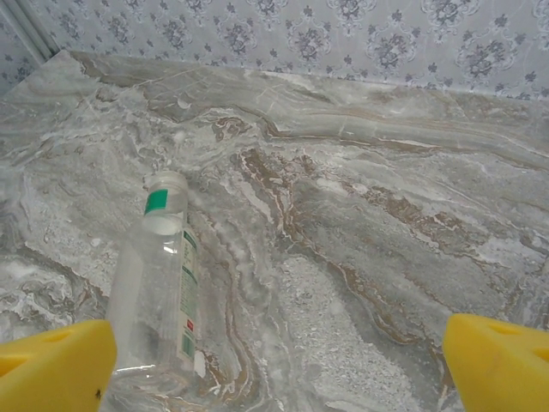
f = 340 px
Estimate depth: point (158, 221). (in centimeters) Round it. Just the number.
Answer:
30
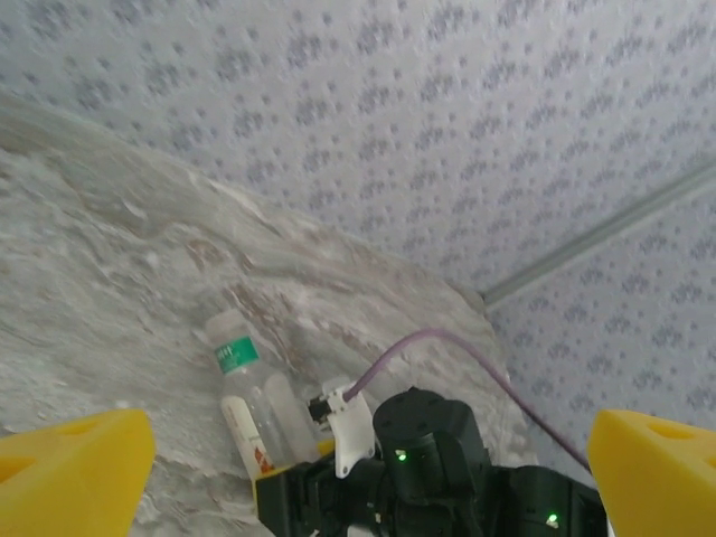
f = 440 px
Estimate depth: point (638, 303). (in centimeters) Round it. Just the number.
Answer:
84
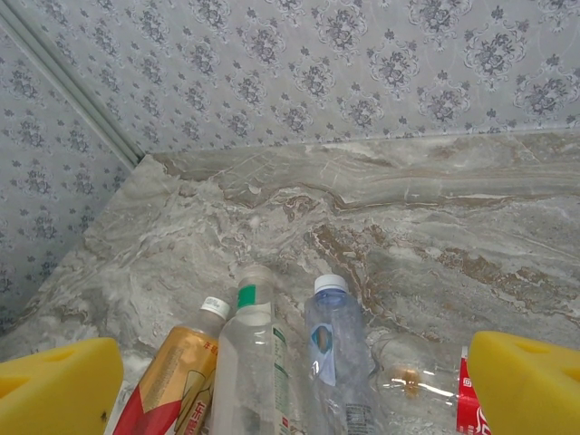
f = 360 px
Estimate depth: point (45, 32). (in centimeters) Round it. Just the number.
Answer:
62
